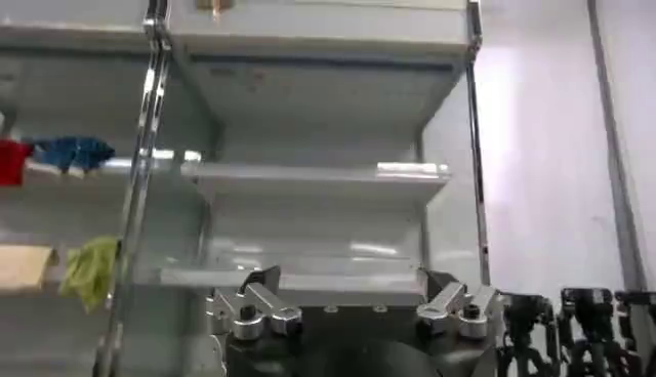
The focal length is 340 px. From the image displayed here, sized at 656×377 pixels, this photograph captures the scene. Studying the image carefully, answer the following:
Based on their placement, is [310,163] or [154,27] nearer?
[154,27]

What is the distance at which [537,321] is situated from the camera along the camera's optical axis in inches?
41.77

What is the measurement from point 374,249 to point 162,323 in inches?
32.17

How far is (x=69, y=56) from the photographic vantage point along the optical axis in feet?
3.725

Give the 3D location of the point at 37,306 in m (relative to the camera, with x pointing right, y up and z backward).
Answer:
(-1.131, -0.442, -1.302)

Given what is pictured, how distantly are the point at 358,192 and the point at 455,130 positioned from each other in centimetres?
40.3

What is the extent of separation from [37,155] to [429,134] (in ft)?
4.624

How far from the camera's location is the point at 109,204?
1429 mm

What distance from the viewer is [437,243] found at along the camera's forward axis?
1.302 m

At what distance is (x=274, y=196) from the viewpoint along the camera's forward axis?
1393 millimetres

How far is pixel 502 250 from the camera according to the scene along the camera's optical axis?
1.636 meters

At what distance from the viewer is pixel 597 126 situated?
5.989 feet

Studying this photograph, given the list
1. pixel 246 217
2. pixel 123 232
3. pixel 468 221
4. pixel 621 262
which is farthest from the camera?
pixel 621 262

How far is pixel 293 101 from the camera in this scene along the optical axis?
138.3cm

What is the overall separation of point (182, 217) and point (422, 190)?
85.9 centimetres

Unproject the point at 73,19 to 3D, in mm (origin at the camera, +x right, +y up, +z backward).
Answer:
(-777, 525, -1020)

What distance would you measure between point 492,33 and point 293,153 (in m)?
1.393

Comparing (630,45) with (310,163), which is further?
(630,45)

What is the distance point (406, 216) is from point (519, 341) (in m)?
0.598

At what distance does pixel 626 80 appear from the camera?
74.54 inches

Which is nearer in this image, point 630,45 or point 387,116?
point 387,116

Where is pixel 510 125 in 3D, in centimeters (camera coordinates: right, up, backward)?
(97.5, 36.2, -180.5)

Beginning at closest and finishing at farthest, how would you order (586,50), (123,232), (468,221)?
(123,232)
(468,221)
(586,50)
